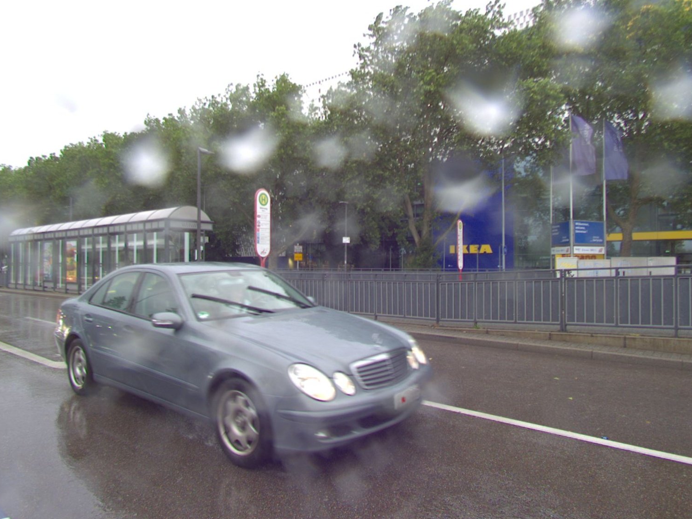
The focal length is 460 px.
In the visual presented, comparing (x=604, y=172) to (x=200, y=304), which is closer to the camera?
(x=200, y=304)

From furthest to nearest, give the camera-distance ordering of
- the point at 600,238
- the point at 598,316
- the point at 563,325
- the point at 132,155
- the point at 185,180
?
the point at 132,155
the point at 185,180
the point at 600,238
the point at 563,325
the point at 598,316

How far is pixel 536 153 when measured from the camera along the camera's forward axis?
2759cm

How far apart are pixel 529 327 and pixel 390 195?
24.5 m

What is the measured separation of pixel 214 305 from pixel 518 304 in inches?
198

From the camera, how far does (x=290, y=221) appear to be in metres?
43.2

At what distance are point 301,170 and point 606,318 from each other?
131 feet

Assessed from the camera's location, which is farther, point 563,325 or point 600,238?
point 600,238

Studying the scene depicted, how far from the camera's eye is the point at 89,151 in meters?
62.3

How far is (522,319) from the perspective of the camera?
25.3 feet

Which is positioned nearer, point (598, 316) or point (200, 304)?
point (200, 304)

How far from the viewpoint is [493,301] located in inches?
312

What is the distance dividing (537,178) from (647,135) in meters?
8.86

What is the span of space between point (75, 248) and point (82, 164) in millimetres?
43852

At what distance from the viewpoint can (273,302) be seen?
502cm

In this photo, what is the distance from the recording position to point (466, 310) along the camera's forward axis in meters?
8.30

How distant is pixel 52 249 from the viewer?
20.6 m

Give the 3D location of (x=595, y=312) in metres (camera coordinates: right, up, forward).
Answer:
(3.71, -0.77, 7.05)

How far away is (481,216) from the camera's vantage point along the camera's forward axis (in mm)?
59428

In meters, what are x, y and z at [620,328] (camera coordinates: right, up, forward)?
(4.07, -1.00, 7.05)

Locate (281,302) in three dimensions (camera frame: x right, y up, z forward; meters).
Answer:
(-0.74, -0.47, 5.22)

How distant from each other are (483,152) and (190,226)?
60.5 feet

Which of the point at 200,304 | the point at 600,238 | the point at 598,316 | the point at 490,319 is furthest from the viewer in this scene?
the point at 600,238
